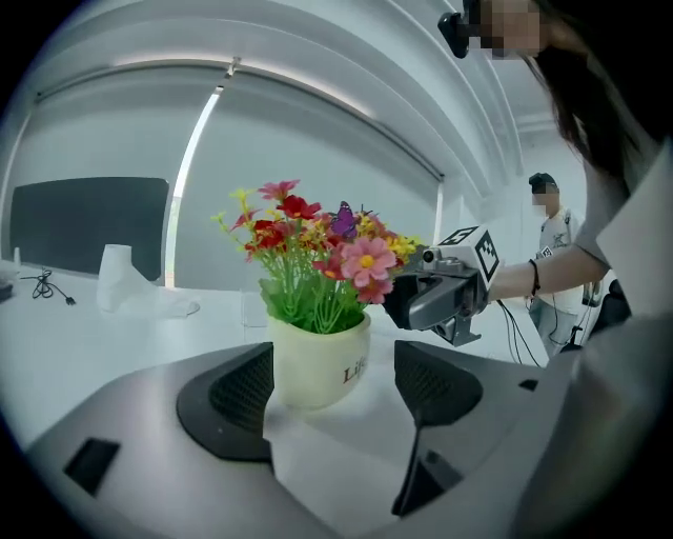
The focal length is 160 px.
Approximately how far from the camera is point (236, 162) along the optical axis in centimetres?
50.4

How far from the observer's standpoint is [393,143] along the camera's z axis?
880mm

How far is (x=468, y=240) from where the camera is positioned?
163 mm

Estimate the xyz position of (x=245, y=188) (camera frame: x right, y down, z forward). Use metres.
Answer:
(-0.366, -0.317, 0.545)

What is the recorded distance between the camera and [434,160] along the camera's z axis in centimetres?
104.5

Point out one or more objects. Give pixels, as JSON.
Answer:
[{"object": "small cream pot", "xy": [317, 363]}]

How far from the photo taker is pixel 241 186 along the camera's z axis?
0.535 m

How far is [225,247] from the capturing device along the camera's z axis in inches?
21.67

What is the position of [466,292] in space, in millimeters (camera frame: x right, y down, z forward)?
(157, 29, 161)

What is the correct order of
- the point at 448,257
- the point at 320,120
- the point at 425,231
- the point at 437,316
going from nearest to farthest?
the point at 437,316 → the point at 448,257 → the point at 320,120 → the point at 425,231

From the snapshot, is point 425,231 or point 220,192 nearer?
point 220,192

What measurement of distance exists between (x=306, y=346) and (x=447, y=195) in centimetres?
165.0

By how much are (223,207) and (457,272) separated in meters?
0.727

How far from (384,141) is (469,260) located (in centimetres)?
105.8

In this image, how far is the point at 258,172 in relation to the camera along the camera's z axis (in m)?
0.554

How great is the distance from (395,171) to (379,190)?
23.2cm

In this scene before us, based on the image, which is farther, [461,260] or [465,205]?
[465,205]

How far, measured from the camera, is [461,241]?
6.83 inches
